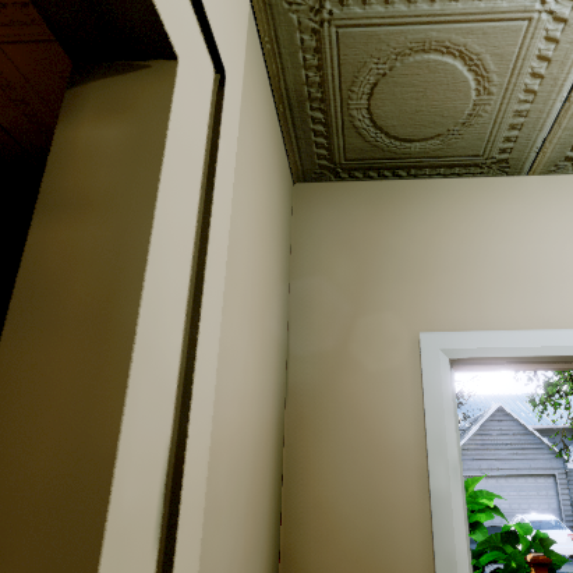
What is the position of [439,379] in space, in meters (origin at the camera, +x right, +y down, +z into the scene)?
(0.55, 0.34, 1.52)

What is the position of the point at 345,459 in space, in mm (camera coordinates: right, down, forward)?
(204, 598, 1474)

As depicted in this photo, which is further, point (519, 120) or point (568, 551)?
point (568, 551)

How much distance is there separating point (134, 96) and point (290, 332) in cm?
115

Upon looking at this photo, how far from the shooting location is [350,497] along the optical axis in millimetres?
1419

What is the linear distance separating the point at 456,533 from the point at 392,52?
4.99 feet

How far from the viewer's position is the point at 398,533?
4.41ft

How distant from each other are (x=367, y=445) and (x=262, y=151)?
1.01m

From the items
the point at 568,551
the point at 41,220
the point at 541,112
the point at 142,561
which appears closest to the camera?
the point at 142,561

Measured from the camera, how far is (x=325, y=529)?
1392 millimetres

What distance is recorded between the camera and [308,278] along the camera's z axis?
5.89 ft

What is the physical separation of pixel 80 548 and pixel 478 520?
562 cm

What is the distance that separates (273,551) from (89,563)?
1061mm

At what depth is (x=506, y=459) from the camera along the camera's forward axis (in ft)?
68.9

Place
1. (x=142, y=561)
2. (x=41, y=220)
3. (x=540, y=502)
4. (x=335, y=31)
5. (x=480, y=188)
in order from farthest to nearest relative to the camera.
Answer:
1. (x=540, y=502)
2. (x=480, y=188)
3. (x=335, y=31)
4. (x=41, y=220)
5. (x=142, y=561)

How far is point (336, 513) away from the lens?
1.41 m

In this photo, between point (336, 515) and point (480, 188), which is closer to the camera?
point (336, 515)

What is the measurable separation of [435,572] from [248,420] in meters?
0.81

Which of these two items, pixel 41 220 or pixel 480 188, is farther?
pixel 480 188

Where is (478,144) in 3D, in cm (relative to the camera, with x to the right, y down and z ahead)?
(75, -55, 170)

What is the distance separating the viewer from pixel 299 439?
1.53m

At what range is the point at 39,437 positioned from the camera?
0.48 m

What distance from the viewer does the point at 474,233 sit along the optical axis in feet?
5.77
